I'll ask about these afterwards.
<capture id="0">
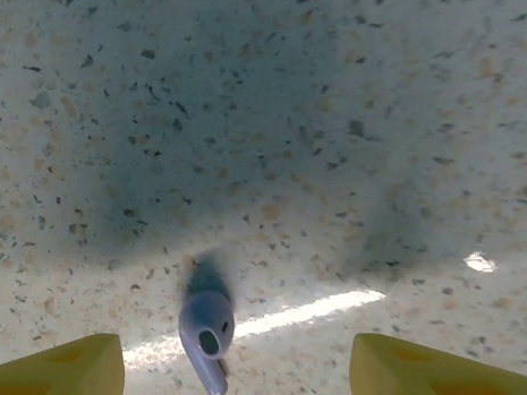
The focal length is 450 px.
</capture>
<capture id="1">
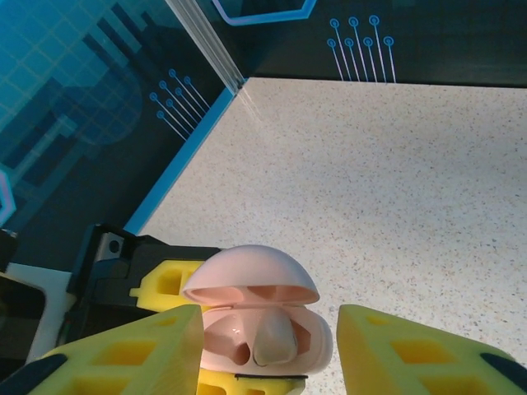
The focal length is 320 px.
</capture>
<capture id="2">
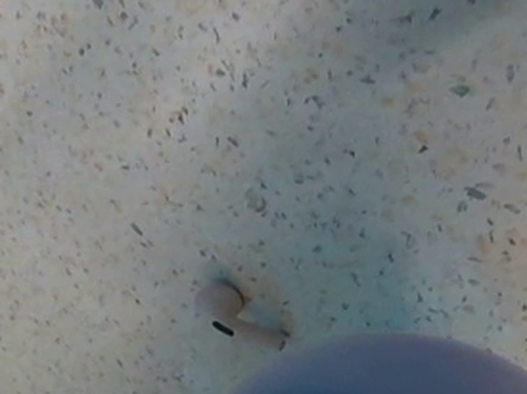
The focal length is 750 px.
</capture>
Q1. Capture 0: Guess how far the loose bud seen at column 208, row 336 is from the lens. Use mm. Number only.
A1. 101

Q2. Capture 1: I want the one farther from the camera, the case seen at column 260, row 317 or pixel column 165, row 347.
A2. case seen at column 260, row 317

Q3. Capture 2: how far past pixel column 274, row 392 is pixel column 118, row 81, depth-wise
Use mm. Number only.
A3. 152

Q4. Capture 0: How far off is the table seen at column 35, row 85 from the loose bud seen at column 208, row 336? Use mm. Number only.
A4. 69

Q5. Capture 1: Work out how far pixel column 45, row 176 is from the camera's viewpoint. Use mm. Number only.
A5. 615

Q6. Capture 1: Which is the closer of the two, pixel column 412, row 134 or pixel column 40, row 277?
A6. pixel column 40, row 277

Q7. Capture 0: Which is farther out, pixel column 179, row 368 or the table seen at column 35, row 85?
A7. pixel column 179, row 368

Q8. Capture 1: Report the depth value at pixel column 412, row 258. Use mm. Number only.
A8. 425

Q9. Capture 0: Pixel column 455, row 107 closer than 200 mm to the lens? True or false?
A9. True

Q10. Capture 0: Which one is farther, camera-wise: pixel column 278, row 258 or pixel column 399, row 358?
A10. pixel column 278, row 258

